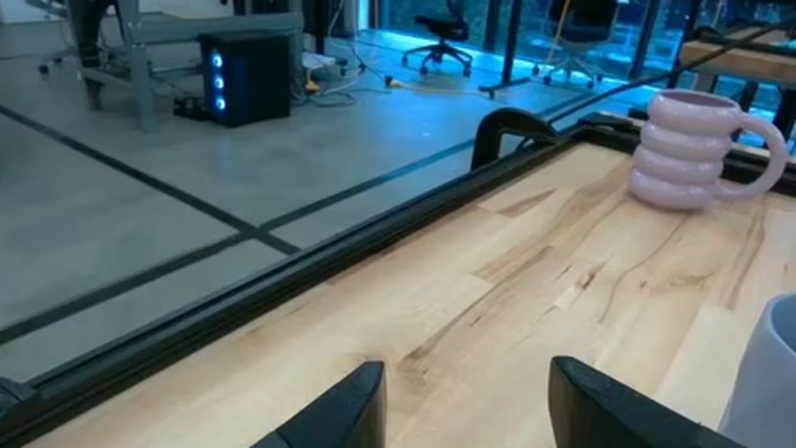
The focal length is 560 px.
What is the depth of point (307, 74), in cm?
370.7
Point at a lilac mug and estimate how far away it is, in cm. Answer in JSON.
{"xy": [696, 118], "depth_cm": 52.6}
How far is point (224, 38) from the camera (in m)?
3.023
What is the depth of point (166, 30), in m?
3.007
